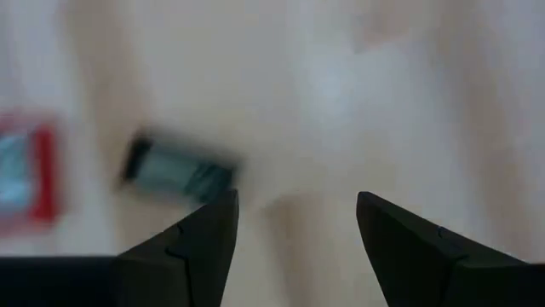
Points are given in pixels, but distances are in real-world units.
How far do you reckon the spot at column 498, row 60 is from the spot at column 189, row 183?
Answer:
About 20.2 centimetres, straight-line.
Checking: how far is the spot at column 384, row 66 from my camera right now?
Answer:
The depth is 16.8 centimetres.
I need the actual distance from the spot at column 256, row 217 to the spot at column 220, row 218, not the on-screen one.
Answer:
The distance is about 9.0 centimetres.
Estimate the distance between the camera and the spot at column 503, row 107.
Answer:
17.0 centimetres, roughly.
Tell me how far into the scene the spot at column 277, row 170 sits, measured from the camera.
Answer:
Somewhere near 16.7 centimetres.
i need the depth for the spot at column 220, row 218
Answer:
About 7.9 centimetres from the camera.
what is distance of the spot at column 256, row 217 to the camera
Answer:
About 16.6 centimetres.
